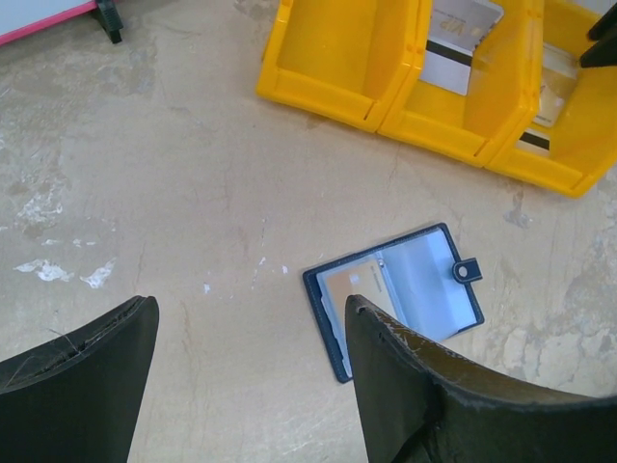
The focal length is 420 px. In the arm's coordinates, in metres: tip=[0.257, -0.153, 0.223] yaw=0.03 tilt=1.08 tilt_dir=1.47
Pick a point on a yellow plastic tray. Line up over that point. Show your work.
Yellow plastic tray: at (342, 57)
Where the gripper would land: (201, 320)
Offset right in the picture ≈ 0.131 m
Offset up in the picture ≈ 0.265 m
Picture right, in the arm's axes = (cos(yaw), sin(yaw)) = (cos(0.03), sin(0.03)) = (1.000, 0.030)
Picture up, in the arm's axes = (-sin(yaw), cos(yaw)) = (-0.030, 1.000)
Move = offset right × picture right + offset up × picture up = 0.131 × (1.000, 0.030) + 0.265 × (-0.030, 1.000) = (0.123, 0.269) m
New position = tip + move = (0.257, -0.153) + (0.123, 0.269) = (0.380, 0.116) m
Length of the move = √(0.123² + 0.269²) = 0.296 m
Lined up before moving (within 0.02 m)? 0.296 ≥ 0.02, so no
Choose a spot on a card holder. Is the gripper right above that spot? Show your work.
Card holder: at (411, 274)
Where the gripper would land: (201, 320)
Offset right in the picture ≈ 0.193 m
Offset up in the picture ≈ 0.044 m
Picture right, in the arm's axes = (cos(yaw), sin(yaw)) = (cos(0.03), sin(0.03)) = (1.000, 0.030)
Picture up, in the arm's axes = (-sin(yaw), cos(yaw)) = (-0.030, 1.000)
Move = offset right × picture right + offset up × picture up = 0.193 × (1.000, 0.030) + 0.044 × (-0.030, 1.000) = (0.192, 0.050) m
New position = tip + move = (0.257, -0.153) + (0.192, 0.050) = (0.449, -0.103) m
Length of the move = √(0.192² + 0.050²) = 0.198 m
Lined up (within 0.02 m)? 0.198 ≥ 0.02, so no
